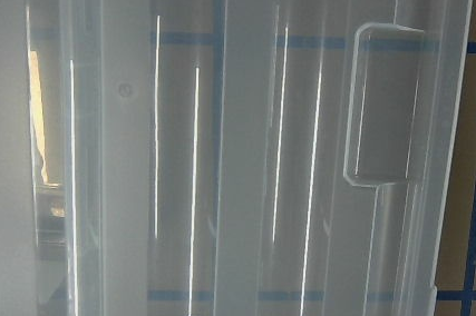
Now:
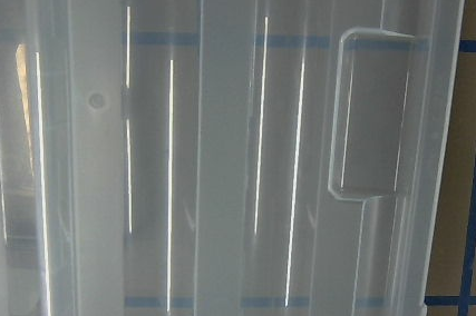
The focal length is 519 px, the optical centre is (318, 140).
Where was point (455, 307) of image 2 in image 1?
[459, 302]
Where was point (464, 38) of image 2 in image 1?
[470, 37]
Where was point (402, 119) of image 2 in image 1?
[412, 115]
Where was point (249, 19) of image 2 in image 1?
[270, 18]
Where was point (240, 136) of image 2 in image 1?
[259, 128]
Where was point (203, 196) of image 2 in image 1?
[222, 185]
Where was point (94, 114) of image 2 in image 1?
[122, 105]
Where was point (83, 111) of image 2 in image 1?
[112, 102]
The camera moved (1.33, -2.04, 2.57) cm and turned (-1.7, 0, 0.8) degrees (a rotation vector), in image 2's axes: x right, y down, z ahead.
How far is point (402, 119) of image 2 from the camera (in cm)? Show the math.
In image 1: (412, 115)
Lens distortion: small
With the camera's turn undone = (412, 115) rotated by (1.7, 0, -0.8) degrees = (412, 98)
Parallax in y = 98 - 119 = -21 px
Pixels from centre = 98 - 140 = -42 px
Depth = (focal length * move down - pixels from centre * move ahead) / parallax = (519 * (-2.04) - (-42) * 2.57) / (-21) = (-1058.76 - (-107.94)) / (-21) = -950.82 / (-21) = 45.3 cm
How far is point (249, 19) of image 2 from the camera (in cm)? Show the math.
In image 1: (270, 18)
Lens distortion: small
With the camera's turn undone = (270, 18) rotated by (1.7, 0, -0.8) degrees = (268, 2)
Parallax in x = 268 - 249 = 19 px
Pixels from centre = 268 - 318 = -50 px
Depth = (focal length * move right - pixels from centre * move ahead) / parallax = (519 * 1.33 - (-50) * 2.57) / 19 = (690.27 - (-128.5)) / 19 = 818.77 / 19 = 43.1 cm
